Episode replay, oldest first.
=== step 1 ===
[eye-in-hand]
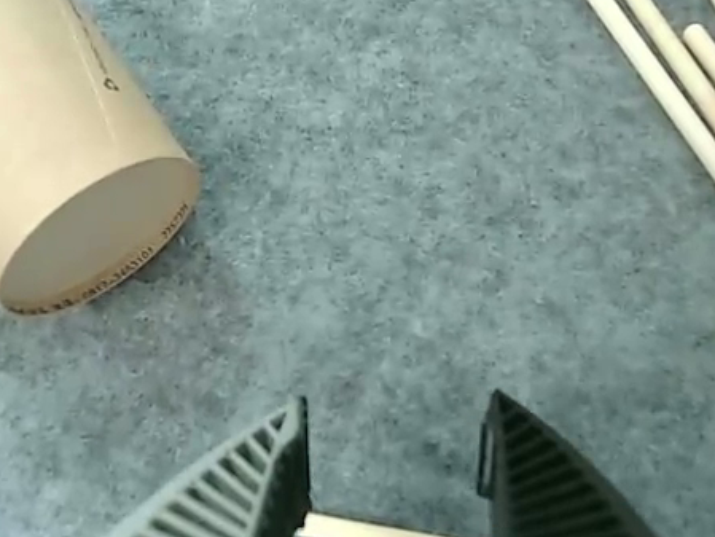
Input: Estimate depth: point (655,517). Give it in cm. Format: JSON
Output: {"estimate_cm": 16.3}
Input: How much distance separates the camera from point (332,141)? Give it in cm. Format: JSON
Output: {"estimate_cm": 20.0}
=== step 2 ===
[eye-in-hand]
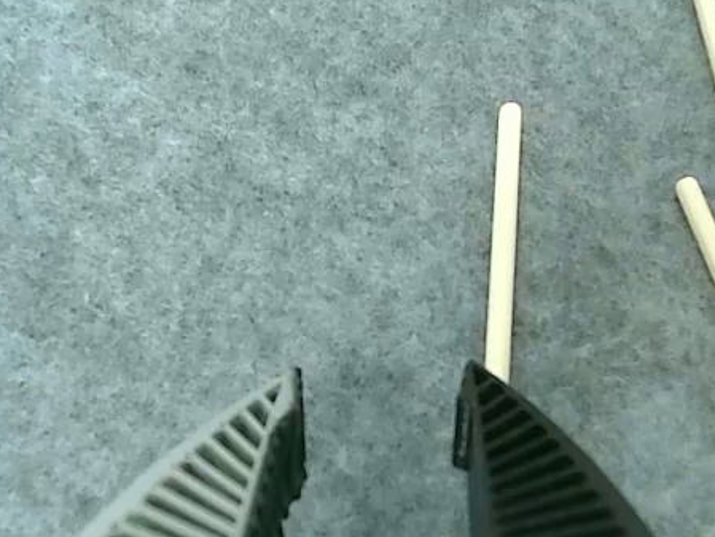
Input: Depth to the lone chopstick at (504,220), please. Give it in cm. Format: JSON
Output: {"estimate_cm": 18.2}
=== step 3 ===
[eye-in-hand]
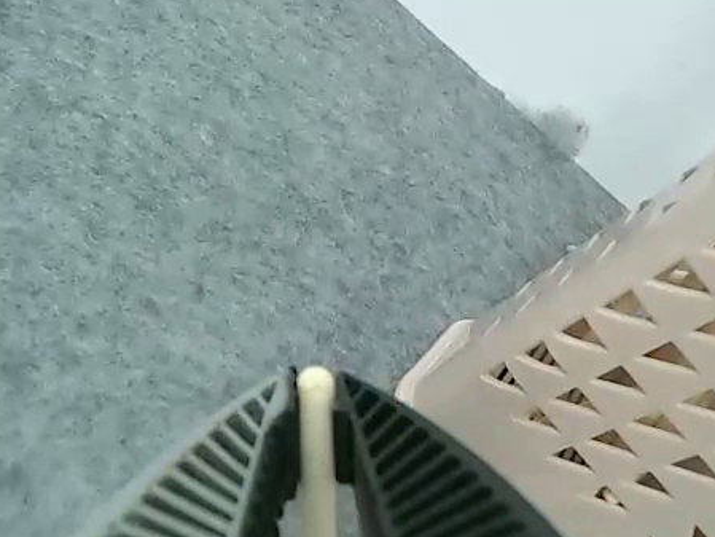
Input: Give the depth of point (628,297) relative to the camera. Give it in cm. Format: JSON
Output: {"estimate_cm": 17.7}
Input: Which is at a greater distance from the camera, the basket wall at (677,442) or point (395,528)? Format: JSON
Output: {"estimate": "basket wall at (677,442)"}
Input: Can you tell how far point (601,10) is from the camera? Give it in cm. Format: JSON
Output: {"estimate_cm": 38.3}
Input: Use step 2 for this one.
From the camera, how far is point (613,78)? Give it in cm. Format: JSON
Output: {"estimate_cm": 19.8}
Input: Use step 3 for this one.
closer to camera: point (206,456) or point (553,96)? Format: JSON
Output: {"estimate": "point (206,456)"}
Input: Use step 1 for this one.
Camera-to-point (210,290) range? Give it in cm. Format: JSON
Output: {"estimate_cm": 19.0}
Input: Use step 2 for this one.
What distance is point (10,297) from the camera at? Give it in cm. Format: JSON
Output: {"estimate_cm": 16.4}
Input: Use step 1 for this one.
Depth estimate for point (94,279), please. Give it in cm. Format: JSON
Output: {"estimate_cm": 17.5}
